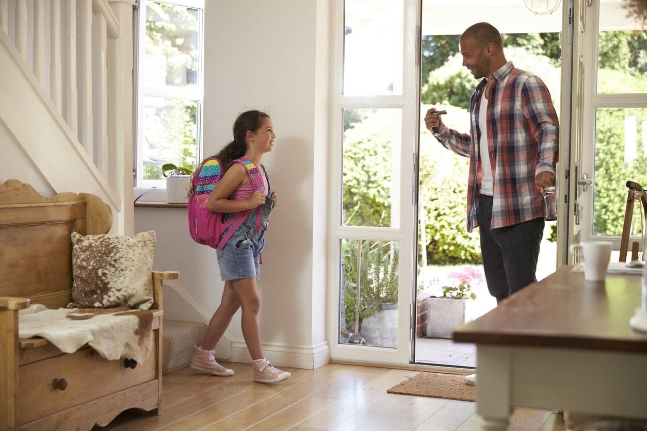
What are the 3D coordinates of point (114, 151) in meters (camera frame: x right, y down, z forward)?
(-1.09, -0.33, 3.73)

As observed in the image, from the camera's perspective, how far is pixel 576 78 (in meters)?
2.97

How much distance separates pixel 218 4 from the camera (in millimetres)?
4004

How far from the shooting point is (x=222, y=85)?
402 cm

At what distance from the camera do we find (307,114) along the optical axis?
384cm

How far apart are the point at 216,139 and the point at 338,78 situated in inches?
29.9

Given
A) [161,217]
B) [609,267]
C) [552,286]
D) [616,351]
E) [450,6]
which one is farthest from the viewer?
[450,6]

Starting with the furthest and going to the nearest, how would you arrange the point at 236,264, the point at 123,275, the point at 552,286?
1. the point at 236,264
2. the point at 123,275
3. the point at 552,286

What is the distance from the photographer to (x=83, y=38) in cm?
347

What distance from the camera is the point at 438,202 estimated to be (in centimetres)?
742

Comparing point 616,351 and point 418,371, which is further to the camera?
point 418,371

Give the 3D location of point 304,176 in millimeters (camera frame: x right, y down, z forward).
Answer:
(-101, -211, 3852)

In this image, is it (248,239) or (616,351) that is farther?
(248,239)

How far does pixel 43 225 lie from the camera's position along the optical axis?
307 cm

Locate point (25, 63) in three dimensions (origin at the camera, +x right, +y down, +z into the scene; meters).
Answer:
(-1.28, -0.65, 3.09)

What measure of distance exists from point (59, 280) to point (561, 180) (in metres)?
2.16

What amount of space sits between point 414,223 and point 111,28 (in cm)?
187

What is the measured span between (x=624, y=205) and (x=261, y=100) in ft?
6.54

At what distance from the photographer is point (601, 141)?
12.3 feet

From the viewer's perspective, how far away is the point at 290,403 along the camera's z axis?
10.5 ft

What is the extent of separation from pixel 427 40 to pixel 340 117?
4.55 m

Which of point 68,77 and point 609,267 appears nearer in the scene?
point 609,267

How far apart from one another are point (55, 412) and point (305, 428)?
37.1 inches
